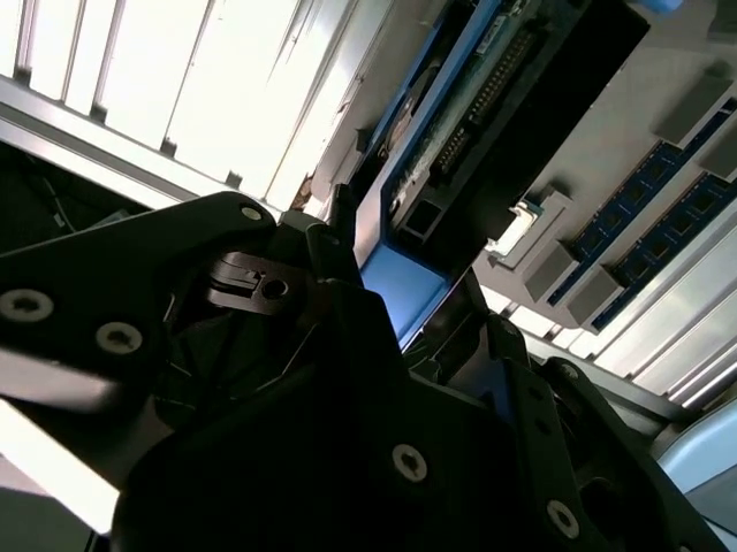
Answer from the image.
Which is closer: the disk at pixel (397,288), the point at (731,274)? The disk at pixel (397,288).
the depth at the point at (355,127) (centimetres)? 24.9 centimetres.
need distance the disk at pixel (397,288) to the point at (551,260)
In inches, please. 7.5 inches.
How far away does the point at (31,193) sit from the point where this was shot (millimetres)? 1140 millimetres.
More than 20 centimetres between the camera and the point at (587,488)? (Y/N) N.
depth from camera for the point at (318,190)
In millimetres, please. 264 millimetres.
